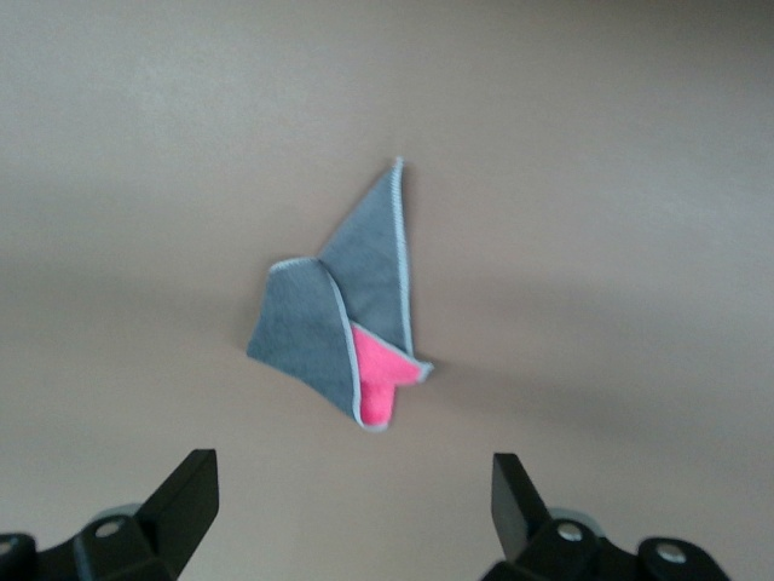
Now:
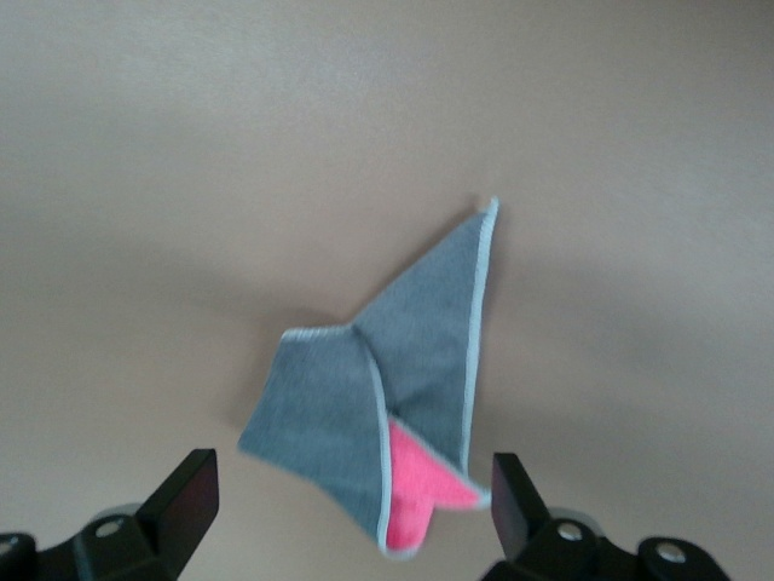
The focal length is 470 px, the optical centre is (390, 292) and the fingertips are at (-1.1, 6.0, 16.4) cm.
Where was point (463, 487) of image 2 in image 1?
[409, 364]
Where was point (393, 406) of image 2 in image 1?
[353, 315]
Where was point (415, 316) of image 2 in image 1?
[359, 247]
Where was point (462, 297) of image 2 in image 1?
[389, 228]
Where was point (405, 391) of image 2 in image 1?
[360, 303]
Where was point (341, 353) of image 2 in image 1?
[310, 274]
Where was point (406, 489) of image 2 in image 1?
[371, 375]
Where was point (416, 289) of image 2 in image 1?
[357, 228]
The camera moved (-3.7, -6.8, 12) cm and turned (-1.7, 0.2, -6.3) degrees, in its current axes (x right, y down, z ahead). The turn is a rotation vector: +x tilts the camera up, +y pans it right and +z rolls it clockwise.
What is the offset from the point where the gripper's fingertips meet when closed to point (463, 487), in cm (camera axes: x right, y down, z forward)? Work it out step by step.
Match in image 1: (409, 364)
Lens distortion: small
With the camera's turn undone = (409, 364) rotated by (1.7, -0.2, 6.3) degrees = (400, 351)
Disparity in y = 351 - 487 = -136 px
Pixels from centre = 351 - 292 = 59 px
Depth = (focal length × move down - pixels from centre × move ahead) / disparity = (470 × (-6.8) - 59 × 12) / (-136) = (-3196 - 708) / (-136) = -3904 / (-136) = 28.7 cm
Right of the camera = (x - centre x) × depth / focal length = (463 - 390) × 28.7 / 470 = 4.5 cm
Down from the camera = (y - centre y) × depth / focal length = (487 - 292) × 28.7 / 470 = 11.9 cm
From the fingertips = (right, down, depth) - fingertips = (4.5, 11.9, 28.7) - (-1.1, 6.0, 16.4) = (5.6, 5.9, 12.3) cm
Between the fingers? no
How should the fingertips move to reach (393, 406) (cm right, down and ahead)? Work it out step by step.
Match in image 1: (353, 315)
Lens distortion: small
With the camera's turn undone = (353, 315) rotated by (1.7, -0.2, 6.3) degrees = (350, 297)
Disparity in y = 297 - 406 = -109 px
Pixels from centre = 297 - 292 = 5 px
Depth = (focal length × move down - pixels from centre × move ahead) / disparity = (470 × (-6.8) - 5 × 12) / (-109) = (-3196 - 60) / (-109) = -3256 / (-109) = 29.9 cm
Right of the camera = (x - centre x) × depth / focal length = (393 - 390) × 29.9 / 470 = 0.2 cm
Down from the camera = (y - centre y) × depth / focal length = (406 - 292) × 29.9 / 470 = 7.3 cm
From the fingertips = (right, down, depth) - fingertips = (0.2, 7.3, 29.9) - (-1.1, 6.0, 16.4) = (1.3, 1.3, 13.5) cm
Between the fingers? no
